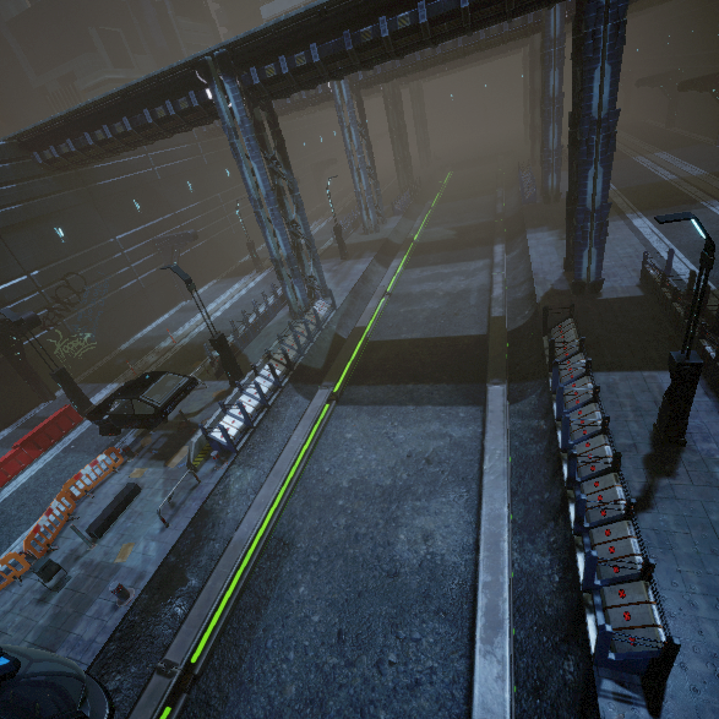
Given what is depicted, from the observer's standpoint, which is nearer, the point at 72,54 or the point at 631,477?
the point at 631,477

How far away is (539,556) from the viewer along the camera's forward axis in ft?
29.9

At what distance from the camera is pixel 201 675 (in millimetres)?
8870

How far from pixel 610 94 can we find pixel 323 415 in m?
14.7

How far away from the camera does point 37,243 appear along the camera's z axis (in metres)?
21.1

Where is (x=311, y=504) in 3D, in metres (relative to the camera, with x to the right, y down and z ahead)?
(-1.52, 4.56, 12.28)

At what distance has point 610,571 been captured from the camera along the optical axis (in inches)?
292

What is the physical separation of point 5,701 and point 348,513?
7.74m

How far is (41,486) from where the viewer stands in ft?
47.6

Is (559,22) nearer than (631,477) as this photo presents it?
No

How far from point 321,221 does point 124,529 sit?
37682 mm

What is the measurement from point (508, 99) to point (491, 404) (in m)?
80.8

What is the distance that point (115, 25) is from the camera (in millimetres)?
42388

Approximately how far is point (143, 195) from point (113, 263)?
6.11 meters

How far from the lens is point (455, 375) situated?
1610 centimetres

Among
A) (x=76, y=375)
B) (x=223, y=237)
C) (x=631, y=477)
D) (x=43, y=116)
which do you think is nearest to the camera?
(x=631, y=477)

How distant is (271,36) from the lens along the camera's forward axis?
15.8 metres

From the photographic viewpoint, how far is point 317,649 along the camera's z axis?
8.79 meters

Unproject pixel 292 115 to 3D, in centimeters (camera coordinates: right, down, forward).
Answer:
(-762, -2737, 4406)

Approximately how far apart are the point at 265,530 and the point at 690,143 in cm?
4357

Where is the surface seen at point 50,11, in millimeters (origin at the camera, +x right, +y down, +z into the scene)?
(-30500, -34310, 38231)

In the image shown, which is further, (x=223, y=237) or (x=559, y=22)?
(x=223, y=237)

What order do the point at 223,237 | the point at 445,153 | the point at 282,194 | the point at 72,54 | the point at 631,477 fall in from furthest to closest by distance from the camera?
1. the point at 445,153
2. the point at 72,54
3. the point at 223,237
4. the point at 282,194
5. the point at 631,477
